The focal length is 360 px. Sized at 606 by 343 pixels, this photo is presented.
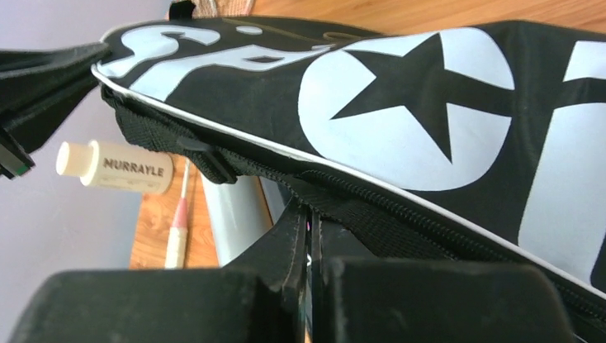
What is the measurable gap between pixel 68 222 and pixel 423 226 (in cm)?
69.4

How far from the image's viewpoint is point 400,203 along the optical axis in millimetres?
125

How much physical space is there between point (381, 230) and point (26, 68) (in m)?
0.233

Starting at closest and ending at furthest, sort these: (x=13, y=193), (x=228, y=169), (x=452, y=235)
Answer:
(x=452, y=235), (x=228, y=169), (x=13, y=193)

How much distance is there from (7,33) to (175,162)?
1.092 feet

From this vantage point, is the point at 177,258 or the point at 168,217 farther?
the point at 168,217

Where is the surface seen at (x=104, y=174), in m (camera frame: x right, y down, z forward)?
(-0.293, 0.005, 0.529)

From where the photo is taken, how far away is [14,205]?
584 millimetres

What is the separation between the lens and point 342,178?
133 millimetres

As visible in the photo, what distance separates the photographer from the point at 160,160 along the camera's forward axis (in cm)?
59.1

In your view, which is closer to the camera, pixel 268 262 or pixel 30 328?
pixel 30 328

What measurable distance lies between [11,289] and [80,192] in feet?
0.588

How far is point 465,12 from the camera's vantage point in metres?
0.294

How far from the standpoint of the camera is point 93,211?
0.667 metres

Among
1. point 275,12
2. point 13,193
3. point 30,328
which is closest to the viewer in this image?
point 30,328

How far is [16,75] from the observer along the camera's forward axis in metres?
0.200

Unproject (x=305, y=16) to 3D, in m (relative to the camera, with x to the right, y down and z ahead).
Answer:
(0.004, -0.194, 0.438)

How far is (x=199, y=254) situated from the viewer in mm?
509

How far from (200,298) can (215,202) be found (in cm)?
37.5

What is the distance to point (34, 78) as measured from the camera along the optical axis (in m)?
0.205

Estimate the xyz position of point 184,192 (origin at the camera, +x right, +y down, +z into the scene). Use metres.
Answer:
(-0.177, 0.031, 0.535)

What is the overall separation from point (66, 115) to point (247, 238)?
19.6 centimetres
